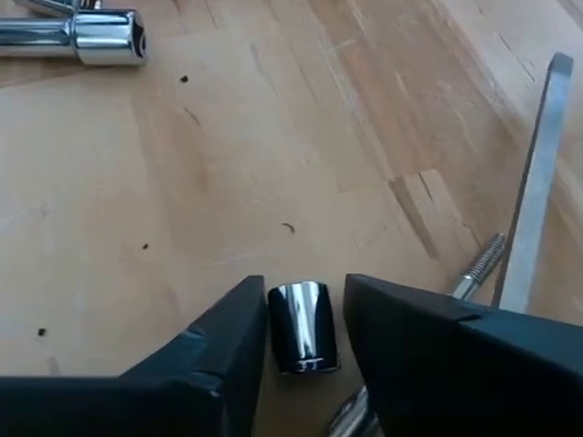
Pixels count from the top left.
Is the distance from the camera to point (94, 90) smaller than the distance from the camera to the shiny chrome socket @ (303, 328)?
nope
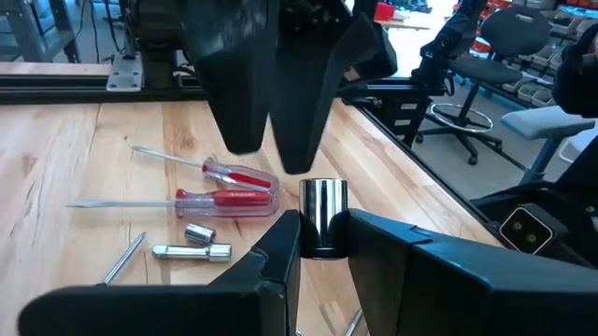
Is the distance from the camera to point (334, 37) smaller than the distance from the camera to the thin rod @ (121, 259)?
yep
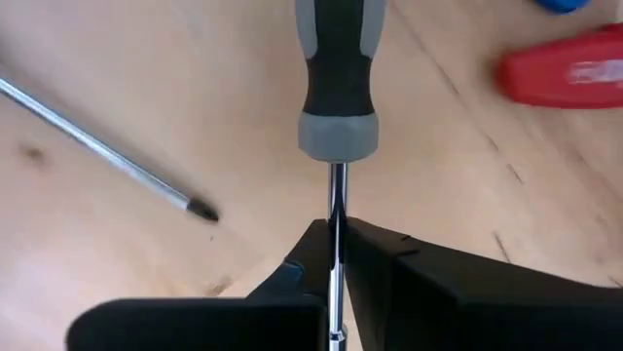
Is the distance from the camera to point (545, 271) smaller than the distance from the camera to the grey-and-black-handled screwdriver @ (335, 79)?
nope
